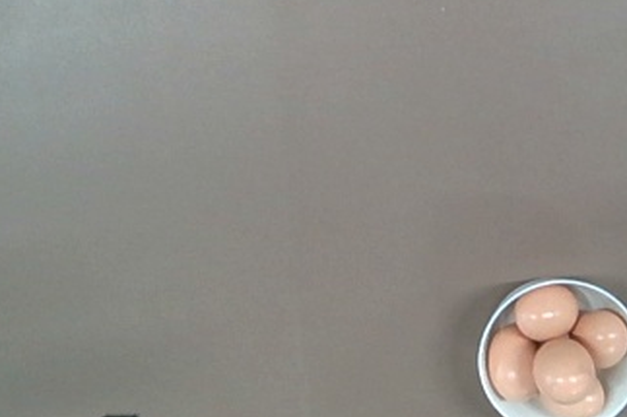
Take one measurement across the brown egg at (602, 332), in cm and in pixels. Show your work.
Actual size: about 4.1 cm
Edge pixels: (586, 312), (622, 358)
Size in the image = sqrt((622 - 586)^2 + (358 - 312)^2) = 58 px
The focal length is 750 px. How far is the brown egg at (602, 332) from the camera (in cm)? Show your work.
Distance from the camera = focal length * actual size / size in the image = 750 * 4.1 / 58 = 53.0 cm
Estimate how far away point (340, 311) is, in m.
0.579
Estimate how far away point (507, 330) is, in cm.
54.9
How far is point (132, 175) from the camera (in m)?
0.564
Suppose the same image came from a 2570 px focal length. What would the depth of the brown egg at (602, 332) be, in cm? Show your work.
Distance from the camera = focal length * actual size / size in the image = 2570 * 4.1 / 58 = 181.7 cm
